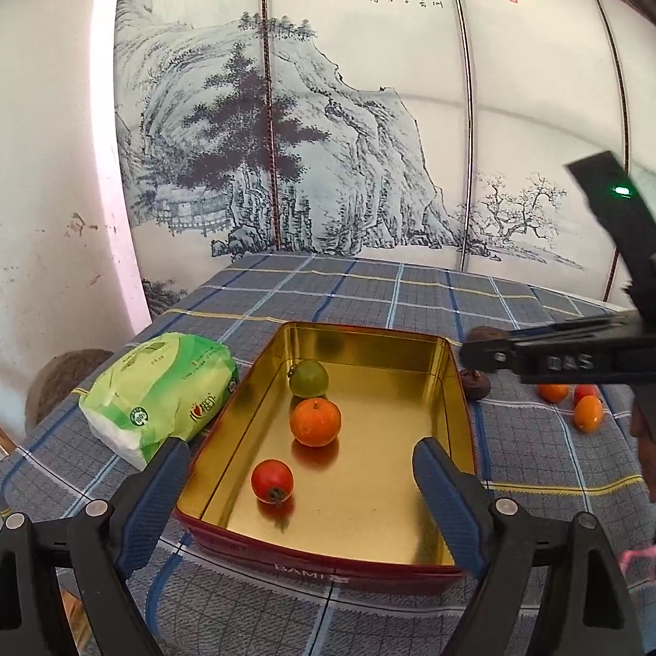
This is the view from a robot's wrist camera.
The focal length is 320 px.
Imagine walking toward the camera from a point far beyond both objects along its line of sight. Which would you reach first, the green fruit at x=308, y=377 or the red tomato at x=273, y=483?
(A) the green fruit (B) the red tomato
(A)

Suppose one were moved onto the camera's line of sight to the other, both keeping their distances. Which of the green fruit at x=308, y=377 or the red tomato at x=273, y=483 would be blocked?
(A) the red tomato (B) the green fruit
(B)

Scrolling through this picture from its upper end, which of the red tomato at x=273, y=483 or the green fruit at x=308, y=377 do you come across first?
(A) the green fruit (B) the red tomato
(A)

